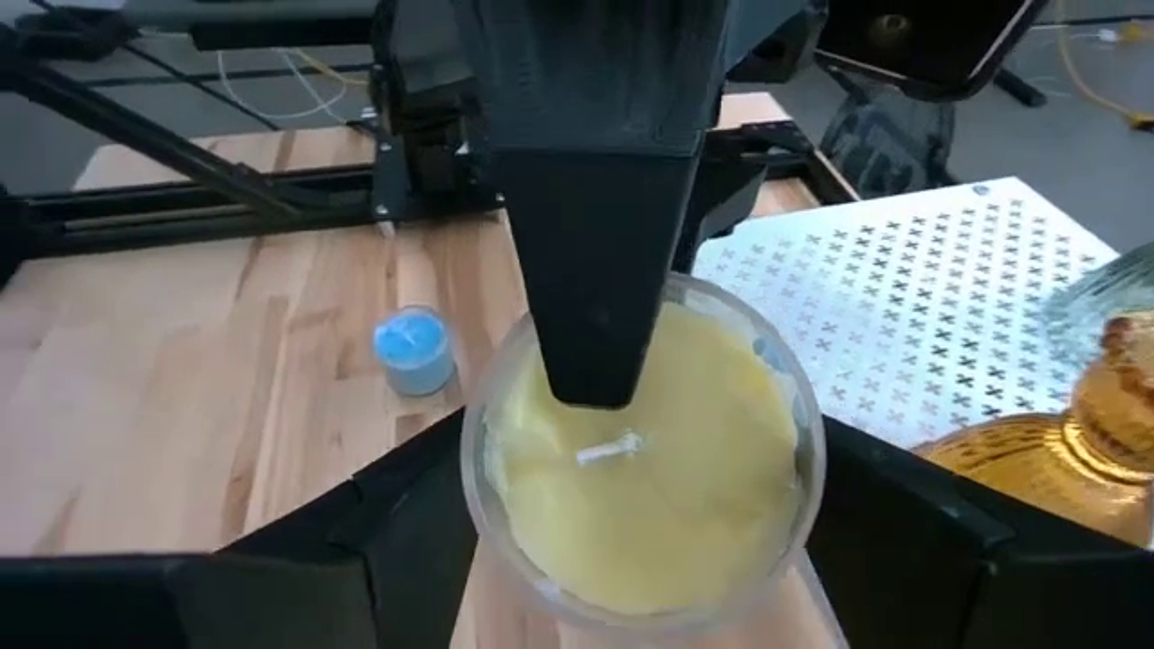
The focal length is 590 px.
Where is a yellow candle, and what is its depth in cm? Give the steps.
Position in the image: (646, 487)
Endpoints: (508, 522), (788, 415)
Span in the image = sqrt((788 - 508)**2 + (522 - 415)**2) = 300 px
Actual span ~ 4.1 cm
Distance = focal length * actual span / span in the image = 590 * 4.1 / 300 = 8.1 cm
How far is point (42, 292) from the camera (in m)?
0.475
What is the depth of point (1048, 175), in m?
2.126
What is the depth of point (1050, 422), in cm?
16.5
